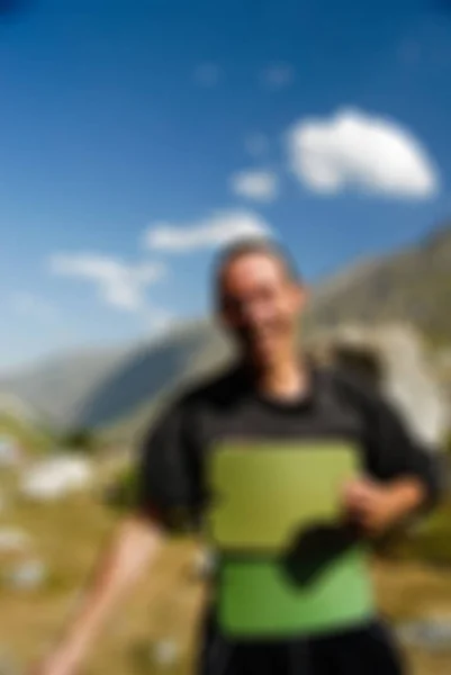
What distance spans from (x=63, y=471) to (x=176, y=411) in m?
18.5

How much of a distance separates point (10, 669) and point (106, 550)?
763 centimetres

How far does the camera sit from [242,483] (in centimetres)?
212

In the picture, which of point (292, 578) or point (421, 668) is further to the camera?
point (421, 668)

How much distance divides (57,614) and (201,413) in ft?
32.6

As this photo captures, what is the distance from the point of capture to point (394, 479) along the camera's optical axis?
2213mm

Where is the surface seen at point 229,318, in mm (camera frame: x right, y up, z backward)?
(11, 43, -2176)

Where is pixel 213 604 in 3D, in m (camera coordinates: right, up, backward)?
(-0.03, -0.62, -2.18)

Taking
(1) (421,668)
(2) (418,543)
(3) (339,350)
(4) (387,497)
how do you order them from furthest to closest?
1. (3) (339,350)
2. (2) (418,543)
3. (1) (421,668)
4. (4) (387,497)

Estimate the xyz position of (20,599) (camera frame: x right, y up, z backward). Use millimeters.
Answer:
(-2679, -3422, -12172)

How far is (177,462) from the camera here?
2.16 m

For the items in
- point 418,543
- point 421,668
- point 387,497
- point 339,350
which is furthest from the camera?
point 339,350

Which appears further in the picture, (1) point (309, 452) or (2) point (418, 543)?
(2) point (418, 543)

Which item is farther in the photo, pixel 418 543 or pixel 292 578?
pixel 418 543

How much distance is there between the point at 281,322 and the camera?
2.15m

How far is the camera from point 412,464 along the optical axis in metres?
2.22

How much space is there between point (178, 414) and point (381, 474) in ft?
1.65

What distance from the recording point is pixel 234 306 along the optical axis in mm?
2160

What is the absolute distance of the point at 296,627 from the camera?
2088mm

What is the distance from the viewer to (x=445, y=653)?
29.5ft

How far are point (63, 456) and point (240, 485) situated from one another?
20507mm

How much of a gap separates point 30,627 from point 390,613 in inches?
166

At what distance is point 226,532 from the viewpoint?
2135 mm
